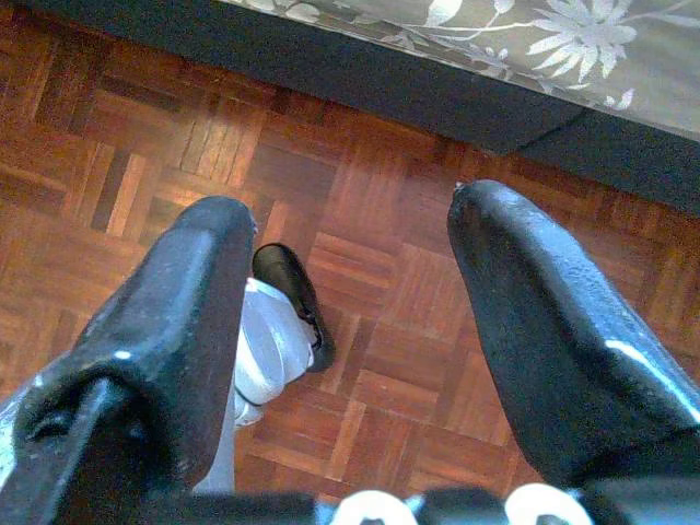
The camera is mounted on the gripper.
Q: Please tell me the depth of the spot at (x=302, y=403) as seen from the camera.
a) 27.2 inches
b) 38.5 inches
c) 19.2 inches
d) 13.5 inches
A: a
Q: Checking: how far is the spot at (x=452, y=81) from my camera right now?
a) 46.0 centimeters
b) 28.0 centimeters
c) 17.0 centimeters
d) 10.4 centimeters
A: a
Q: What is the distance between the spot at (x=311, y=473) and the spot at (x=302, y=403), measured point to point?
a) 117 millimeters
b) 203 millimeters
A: a
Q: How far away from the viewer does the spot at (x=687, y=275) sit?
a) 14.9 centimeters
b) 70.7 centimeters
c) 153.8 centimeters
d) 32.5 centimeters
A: b
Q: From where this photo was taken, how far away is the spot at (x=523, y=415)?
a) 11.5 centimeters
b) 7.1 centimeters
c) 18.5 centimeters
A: b
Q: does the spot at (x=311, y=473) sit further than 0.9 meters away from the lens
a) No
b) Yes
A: a
